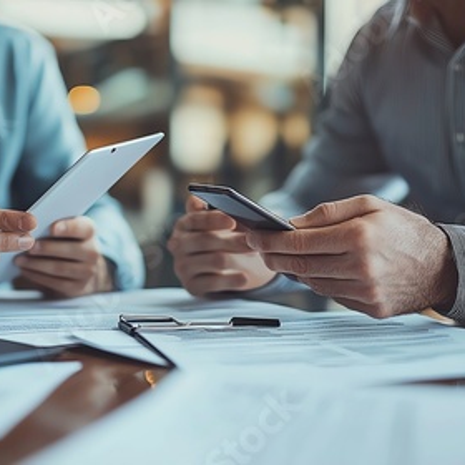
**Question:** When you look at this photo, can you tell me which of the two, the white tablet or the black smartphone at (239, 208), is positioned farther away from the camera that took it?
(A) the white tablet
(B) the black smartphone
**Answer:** A

